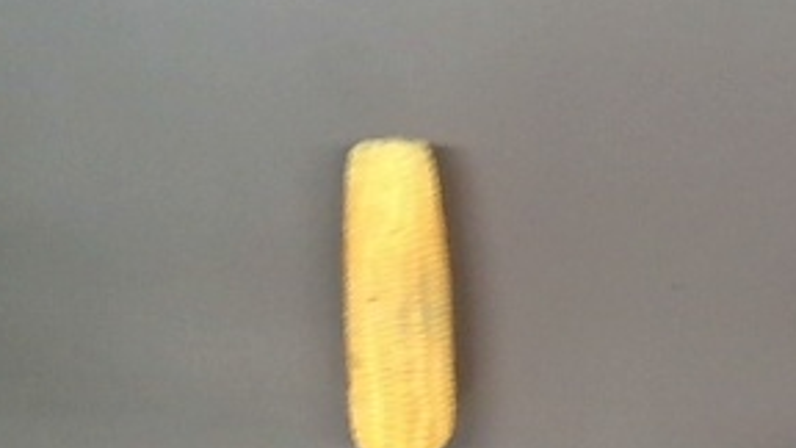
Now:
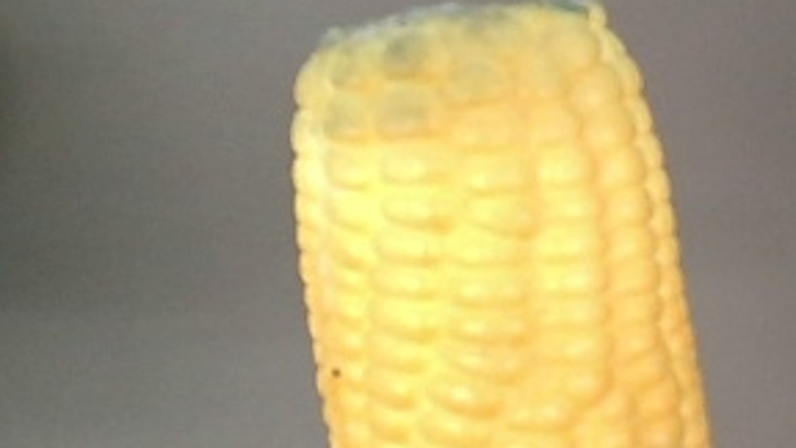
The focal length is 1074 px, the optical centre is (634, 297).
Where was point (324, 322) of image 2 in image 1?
moved
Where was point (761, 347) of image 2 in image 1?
out of view
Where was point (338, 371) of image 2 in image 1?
moved
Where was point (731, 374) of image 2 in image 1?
out of view
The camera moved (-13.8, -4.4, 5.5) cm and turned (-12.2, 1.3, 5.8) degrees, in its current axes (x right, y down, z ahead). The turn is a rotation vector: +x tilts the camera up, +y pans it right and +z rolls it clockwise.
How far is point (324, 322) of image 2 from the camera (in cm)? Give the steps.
Same point in image 1: it moved, so can't triangulate
Estimated depth ≈ 12.3 cm
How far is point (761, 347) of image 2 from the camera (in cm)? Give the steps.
Same point in image 1: out of view, so can't triangulate
Estimated depth ≈ 51.0 cm
